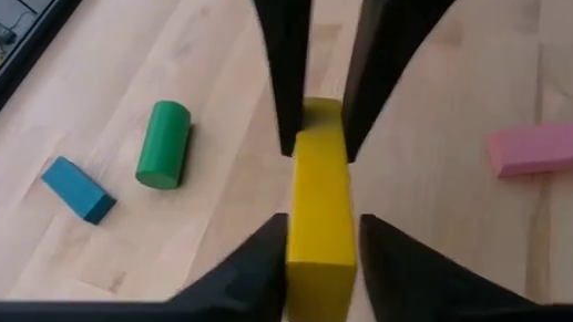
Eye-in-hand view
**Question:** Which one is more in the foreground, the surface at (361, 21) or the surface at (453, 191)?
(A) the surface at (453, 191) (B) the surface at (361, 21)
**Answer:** B

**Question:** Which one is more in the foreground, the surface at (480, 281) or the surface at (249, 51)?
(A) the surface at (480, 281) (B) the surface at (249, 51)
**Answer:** A

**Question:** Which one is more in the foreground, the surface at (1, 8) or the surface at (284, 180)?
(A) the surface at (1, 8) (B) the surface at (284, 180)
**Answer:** B

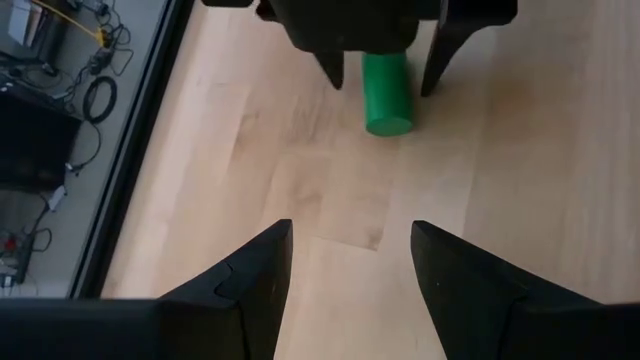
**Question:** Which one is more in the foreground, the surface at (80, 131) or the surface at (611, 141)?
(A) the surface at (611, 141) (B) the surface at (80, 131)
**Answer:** A

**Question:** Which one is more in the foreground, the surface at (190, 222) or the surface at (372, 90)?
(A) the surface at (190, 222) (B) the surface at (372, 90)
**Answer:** B

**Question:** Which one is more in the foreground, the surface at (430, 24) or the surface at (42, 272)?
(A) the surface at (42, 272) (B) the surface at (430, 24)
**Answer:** B

